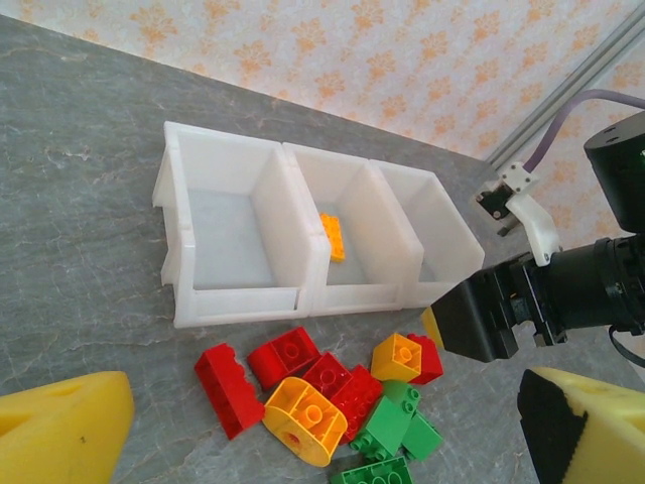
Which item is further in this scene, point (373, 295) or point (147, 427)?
point (373, 295)

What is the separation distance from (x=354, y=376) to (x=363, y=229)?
0.609 ft

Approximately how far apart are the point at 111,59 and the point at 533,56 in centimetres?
72.8

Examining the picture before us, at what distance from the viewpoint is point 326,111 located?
71.1 cm

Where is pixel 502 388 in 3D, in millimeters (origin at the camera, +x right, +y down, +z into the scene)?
(220, 174, 469)

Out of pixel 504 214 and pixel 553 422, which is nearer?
pixel 553 422

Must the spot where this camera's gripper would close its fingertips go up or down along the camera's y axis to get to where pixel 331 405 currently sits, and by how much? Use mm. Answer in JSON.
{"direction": "down", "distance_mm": 90}

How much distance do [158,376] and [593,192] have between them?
2.739 ft

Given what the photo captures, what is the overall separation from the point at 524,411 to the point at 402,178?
457 mm

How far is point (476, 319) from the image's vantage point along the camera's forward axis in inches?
11.02

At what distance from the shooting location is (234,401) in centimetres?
28.4

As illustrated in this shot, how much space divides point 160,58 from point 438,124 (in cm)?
54.5

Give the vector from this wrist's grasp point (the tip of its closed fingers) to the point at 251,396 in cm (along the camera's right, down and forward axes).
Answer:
(-5.0, 7.9, 19.9)

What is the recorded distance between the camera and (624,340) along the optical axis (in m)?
0.682

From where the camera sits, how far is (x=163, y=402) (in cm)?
29.0

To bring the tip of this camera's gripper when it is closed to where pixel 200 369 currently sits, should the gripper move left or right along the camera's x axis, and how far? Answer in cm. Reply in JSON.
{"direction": "left", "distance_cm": 9.3}

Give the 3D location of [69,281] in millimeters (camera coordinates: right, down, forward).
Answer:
(-196, 31, 311)

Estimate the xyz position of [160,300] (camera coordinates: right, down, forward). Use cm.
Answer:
(-13.4, 4.9, 33.7)

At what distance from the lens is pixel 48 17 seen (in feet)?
1.611

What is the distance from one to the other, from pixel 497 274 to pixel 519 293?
2.0 centimetres

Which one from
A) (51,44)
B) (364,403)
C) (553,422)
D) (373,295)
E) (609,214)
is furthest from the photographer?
(609,214)

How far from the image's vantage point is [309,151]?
0.437 metres

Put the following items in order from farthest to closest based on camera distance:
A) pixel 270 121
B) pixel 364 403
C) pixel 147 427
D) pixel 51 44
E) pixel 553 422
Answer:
pixel 270 121 > pixel 51 44 > pixel 364 403 > pixel 147 427 > pixel 553 422

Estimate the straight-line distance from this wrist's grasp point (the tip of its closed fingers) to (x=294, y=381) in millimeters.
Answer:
231

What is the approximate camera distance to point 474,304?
0.282 metres

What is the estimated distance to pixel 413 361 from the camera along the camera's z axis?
382 mm

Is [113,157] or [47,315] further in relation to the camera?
[113,157]
